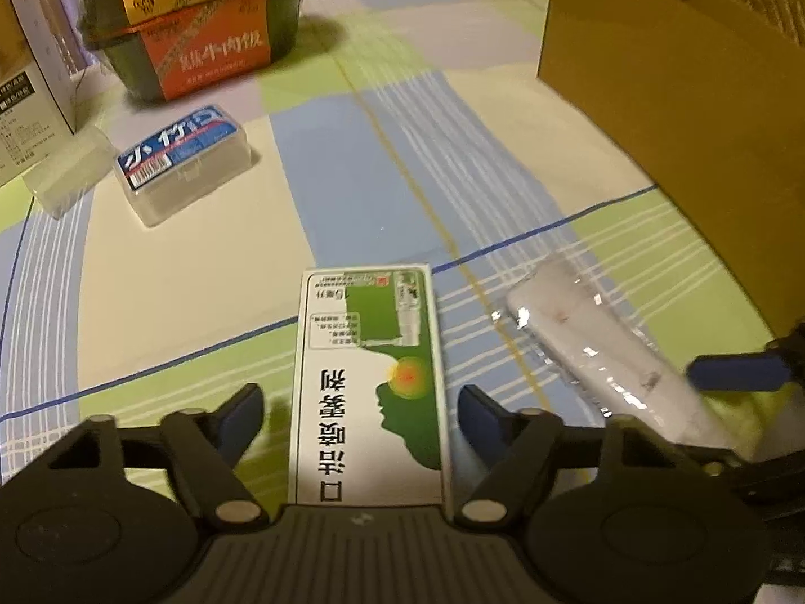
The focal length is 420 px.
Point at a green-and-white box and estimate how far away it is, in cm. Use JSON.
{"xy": [370, 386], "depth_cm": 14.7}
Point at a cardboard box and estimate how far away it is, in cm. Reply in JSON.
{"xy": [680, 98], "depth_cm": 18.2}
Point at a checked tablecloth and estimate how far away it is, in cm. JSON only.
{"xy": [171, 278], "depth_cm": 21.6}
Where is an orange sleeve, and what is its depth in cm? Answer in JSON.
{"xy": [195, 21], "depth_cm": 25.4}
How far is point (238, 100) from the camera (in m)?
0.306
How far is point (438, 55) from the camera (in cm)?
33.0
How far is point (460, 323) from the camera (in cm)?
19.2
